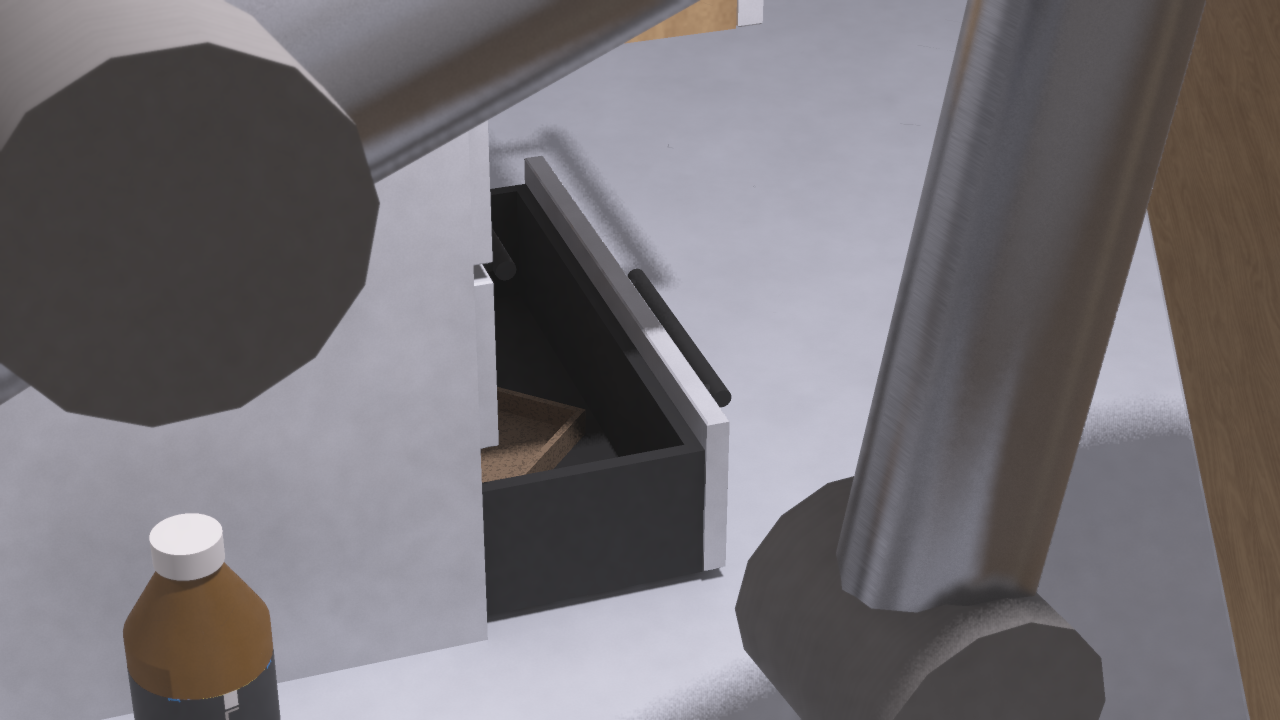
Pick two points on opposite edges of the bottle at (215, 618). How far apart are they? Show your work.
Real size ≈ 6.0 cm
Endpoints: (124, 627), (268, 613)
Size in the image = sqrt((268 - 124)^2 + (627 - 613)^2) = 145 px
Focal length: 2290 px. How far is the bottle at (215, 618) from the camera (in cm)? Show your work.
Depth = focal length * real size / size in the image = 2290 * 6.0 / 145 = 94.8 cm
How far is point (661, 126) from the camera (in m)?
1.662
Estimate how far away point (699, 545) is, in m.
1.177
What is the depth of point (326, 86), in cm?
61.2
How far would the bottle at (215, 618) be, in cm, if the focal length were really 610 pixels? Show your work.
Depth = focal length * real size / size in the image = 610 * 6.0 / 145 = 25.2 cm
